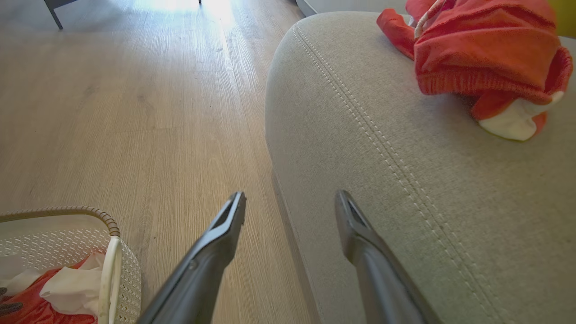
Prompt: From this vantage point, how far off is the surface at (130, 75), in inches?
Response: Somewhere near 29.7 inches.

Prompt: From this vantage point, how far off is the surface at (345, 54), in inches?
Response: Somewhere near 9.6 inches.

Prompt: From this vantage point, how far off is the surface at (156, 27), in inches?
Response: Somewhere near 40.0 inches.

Prompt: From this vantage point, how far off is the surface at (460, 119), in inches?
Response: Somewhere near 6.9 inches.

Prompt: From this vantage point, how far off is the surface at (204, 152), in inches?
Response: Somewhere near 22.8 inches.

Prompt: From this vantage point, how far off is the surface at (79, 263), in inches?
Response: Somewhere near 12.9 inches.

